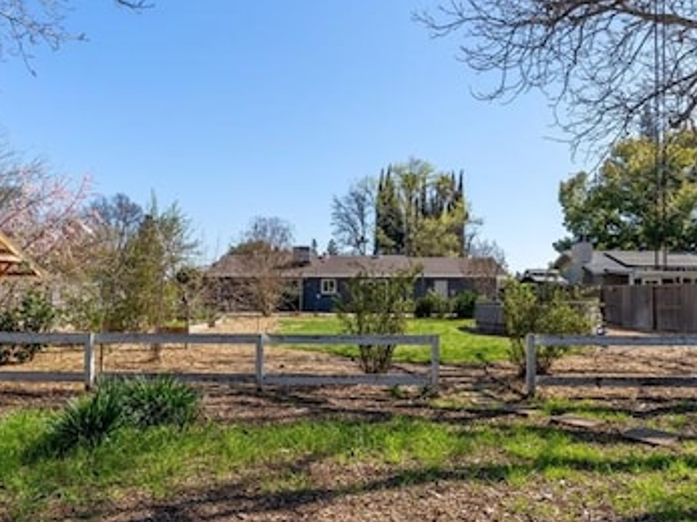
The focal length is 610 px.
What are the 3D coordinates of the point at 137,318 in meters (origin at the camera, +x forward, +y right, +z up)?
(12.52, -4.38, -1.21)

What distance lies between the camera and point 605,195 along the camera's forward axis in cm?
4285

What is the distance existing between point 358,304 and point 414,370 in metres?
1.64

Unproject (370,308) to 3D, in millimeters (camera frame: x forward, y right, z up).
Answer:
(9864, 345, -780)

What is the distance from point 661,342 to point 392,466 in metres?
5.11

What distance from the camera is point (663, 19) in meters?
8.02

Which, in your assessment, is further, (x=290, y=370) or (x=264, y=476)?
(x=290, y=370)

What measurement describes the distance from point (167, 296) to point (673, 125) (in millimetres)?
9717

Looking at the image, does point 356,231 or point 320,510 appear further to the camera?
point 356,231

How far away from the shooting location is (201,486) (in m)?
4.40

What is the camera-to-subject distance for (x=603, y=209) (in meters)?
43.9

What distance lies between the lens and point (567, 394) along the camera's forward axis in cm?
871

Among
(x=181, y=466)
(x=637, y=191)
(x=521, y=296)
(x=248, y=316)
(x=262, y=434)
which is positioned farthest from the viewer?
(x=637, y=191)

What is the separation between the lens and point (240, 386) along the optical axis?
883 cm

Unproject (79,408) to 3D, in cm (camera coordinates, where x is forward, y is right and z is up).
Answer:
(540, -244, -135)

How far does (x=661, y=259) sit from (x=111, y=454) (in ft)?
108

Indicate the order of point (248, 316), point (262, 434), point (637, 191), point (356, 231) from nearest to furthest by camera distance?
point (262, 434), point (248, 316), point (637, 191), point (356, 231)

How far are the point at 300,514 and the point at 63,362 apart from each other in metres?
10.3

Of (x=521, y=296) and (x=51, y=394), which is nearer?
(x=51, y=394)

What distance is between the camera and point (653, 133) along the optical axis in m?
9.64

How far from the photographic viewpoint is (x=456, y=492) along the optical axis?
4363 mm

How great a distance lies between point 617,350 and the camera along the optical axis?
47.6 ft

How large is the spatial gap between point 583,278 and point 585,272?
0.58m
